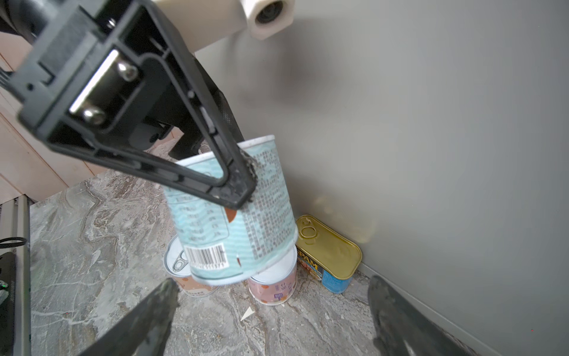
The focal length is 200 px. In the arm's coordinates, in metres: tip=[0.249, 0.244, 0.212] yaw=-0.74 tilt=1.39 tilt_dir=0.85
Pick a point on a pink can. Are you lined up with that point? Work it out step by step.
Pink can: at (271, 284)
Spot straight below the gripper: below the image
Offset right in the image ≈ -0.011 m
Offset up in the image ≈ 0.068 m
Image right, in the arm's axes = (cos(yaw), sin(yaw)) = (cos(-0.74), sin(-0.74)) = (0.738, -0.674)
Image up, in the arm's axes = (-sin(yaw), cos(yaw)) = (0.674, 0.738)
Move = offset right * image right + offset up * image up = -0.011 * (0.738, -0.674) + 0.068 * (0.674, 0.738) = (0.038, 0.058) m
New position = tip + move = (0.249, 0.244) + (0.038, 0.058) = (0.287, 0.302) m
Length of the move = sqrt(0.038^2 + 0.058^2) = 0.069 m
Lined up (within 0.02 m)? 0.069 >= 0.02, so no
